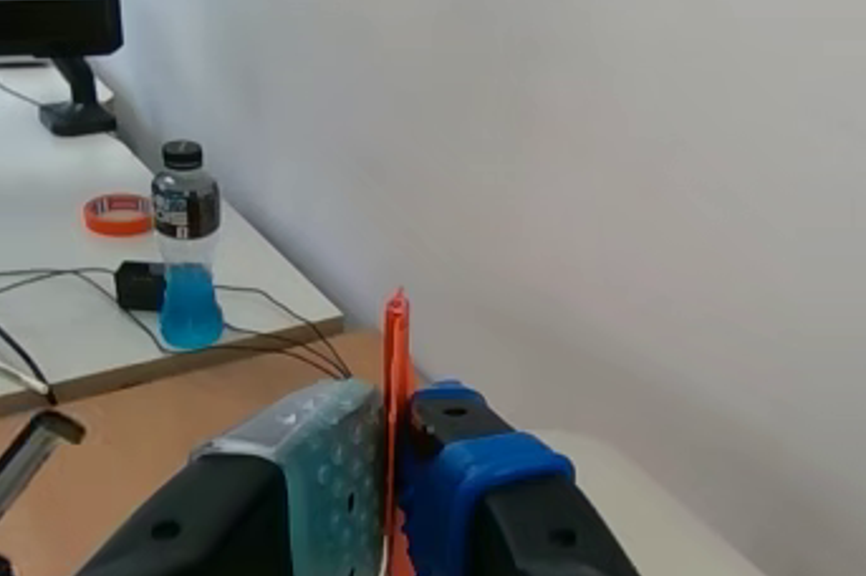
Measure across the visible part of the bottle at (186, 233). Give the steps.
Physical size ≈ 22.8 cm
Endpoints: (185, 142), (189, 349)
Size in pixels = sqrt((189 - 185)^2 + (349 - 142)^2) = 207 px
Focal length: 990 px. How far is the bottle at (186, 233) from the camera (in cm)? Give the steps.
Distance from the camera = focal length * physical size / size in pixels = 990 * 22.8 / 207 = 109.0 cm
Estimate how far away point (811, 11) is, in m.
0.627
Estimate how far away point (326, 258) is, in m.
1.246
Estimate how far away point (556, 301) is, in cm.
90.6
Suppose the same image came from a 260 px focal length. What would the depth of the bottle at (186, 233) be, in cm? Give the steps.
Distance from the camera = focal length * physical size / size in pixels = 260 * 22.8 / 207 = 28.6 cm
